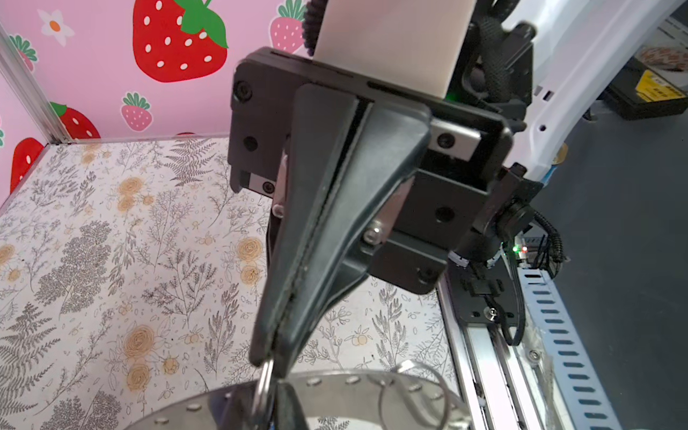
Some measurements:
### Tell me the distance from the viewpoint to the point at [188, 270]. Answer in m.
Close to 0.479 meters.

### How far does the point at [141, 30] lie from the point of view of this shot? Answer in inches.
About 21.9 inches.

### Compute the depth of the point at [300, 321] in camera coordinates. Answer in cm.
Approximately 8.0 centimeters.

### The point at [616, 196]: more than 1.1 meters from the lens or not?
no

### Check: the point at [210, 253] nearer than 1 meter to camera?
yes

